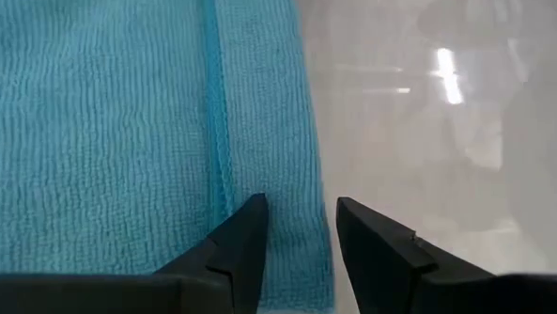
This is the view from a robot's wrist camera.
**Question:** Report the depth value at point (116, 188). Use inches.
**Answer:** Around 4.2 inches.

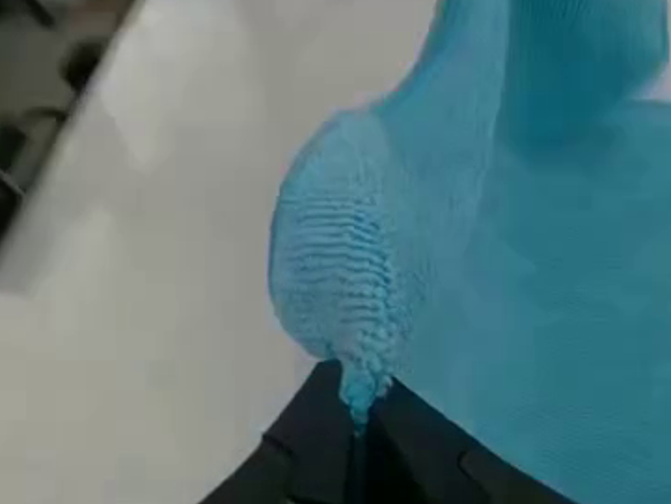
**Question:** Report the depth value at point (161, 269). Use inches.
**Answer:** Around 12.5 inches.

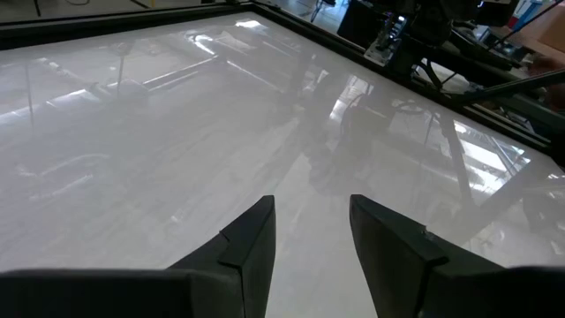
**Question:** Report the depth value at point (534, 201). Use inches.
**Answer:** Around 16.3 inches.

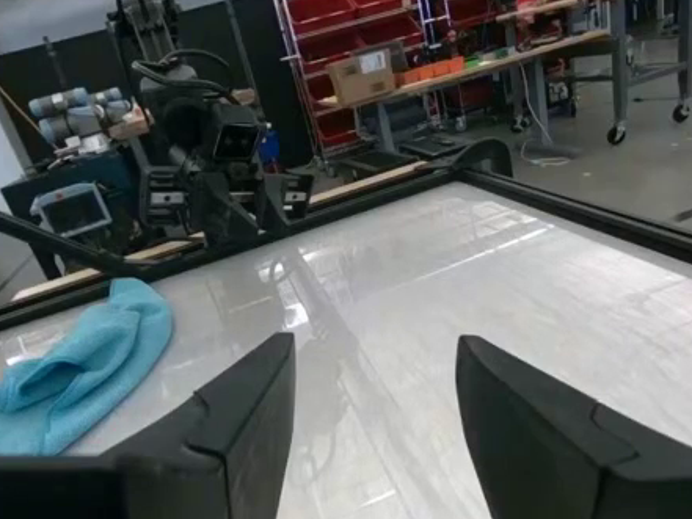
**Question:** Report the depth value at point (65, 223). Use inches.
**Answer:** Around 81.9 inches.

